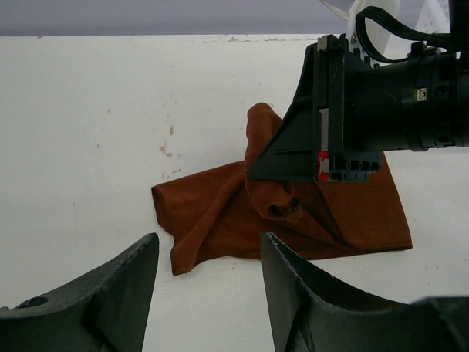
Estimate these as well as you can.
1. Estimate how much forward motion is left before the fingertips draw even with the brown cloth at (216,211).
About 15.7cm, forward only.
